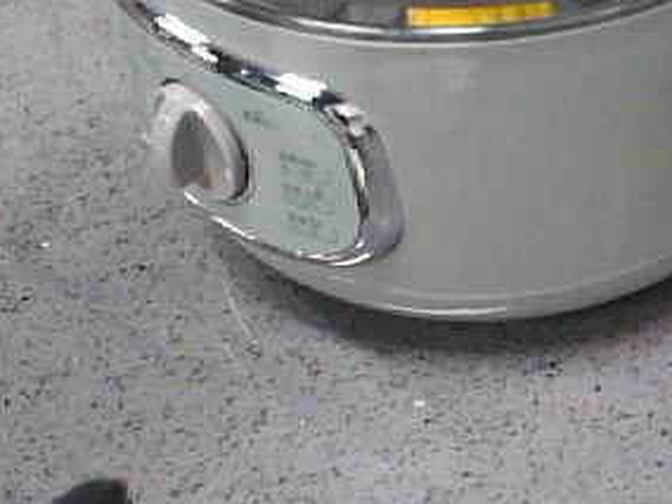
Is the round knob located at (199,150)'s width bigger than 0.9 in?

yes

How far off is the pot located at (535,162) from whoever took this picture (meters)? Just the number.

0.331

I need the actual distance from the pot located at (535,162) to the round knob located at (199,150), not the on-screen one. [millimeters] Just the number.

104

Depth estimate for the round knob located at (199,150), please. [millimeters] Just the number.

354

